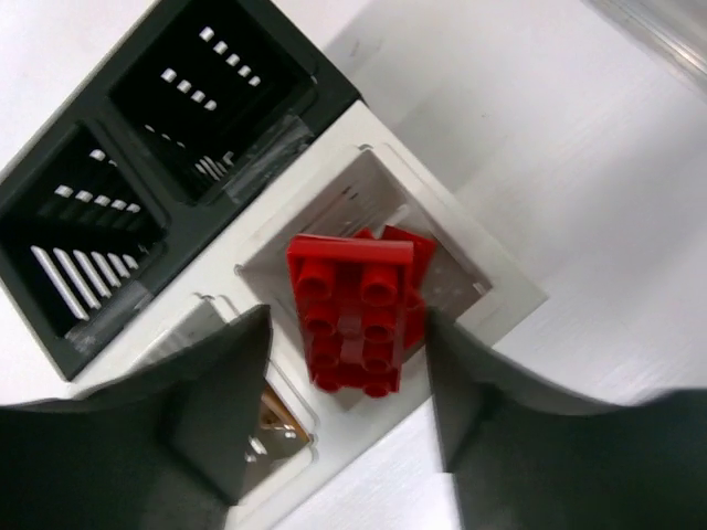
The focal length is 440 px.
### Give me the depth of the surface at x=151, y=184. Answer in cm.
About 19.4 centimetres.

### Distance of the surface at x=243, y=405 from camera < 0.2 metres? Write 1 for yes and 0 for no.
1

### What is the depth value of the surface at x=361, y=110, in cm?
About 17.4 centimetres.

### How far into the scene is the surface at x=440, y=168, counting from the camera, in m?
About 0.294 metres.

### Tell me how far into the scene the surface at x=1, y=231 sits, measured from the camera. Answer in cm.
About 21.7 centimetres.

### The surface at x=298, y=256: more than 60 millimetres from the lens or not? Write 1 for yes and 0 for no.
1

